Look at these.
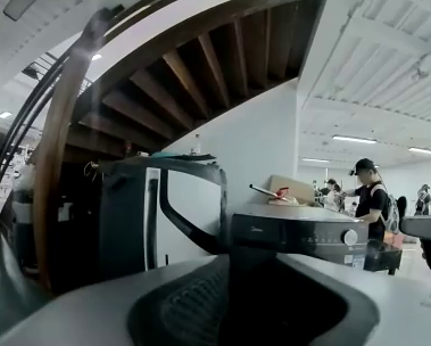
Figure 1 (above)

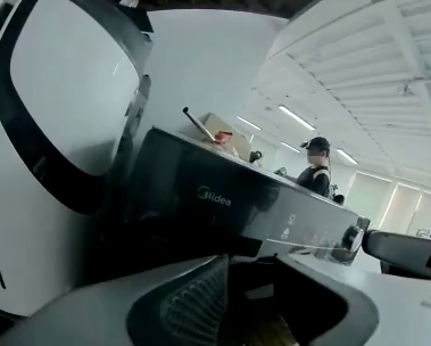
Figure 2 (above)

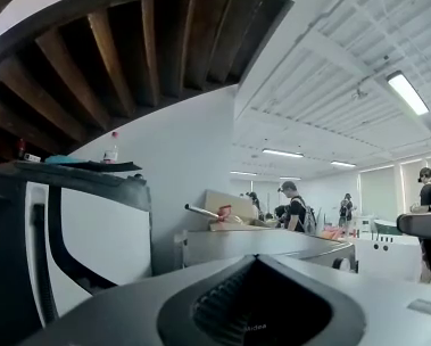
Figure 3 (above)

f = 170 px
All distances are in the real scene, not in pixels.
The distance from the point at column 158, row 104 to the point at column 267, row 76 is 121.7 cm.
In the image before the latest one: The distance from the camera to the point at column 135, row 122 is 117.9 cm.
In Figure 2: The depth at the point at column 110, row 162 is 47.7 cm.
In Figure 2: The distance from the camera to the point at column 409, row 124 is 177.5 cm.
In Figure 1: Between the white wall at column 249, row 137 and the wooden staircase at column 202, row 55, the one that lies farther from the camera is the white wall.
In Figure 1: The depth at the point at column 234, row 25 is 102.3 cm.
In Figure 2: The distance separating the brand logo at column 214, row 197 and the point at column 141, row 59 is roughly 44.5 cm.
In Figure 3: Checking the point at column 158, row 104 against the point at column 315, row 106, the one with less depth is the point at column 158, row 104.
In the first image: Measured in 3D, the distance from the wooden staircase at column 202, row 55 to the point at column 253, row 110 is 109.0 cm.
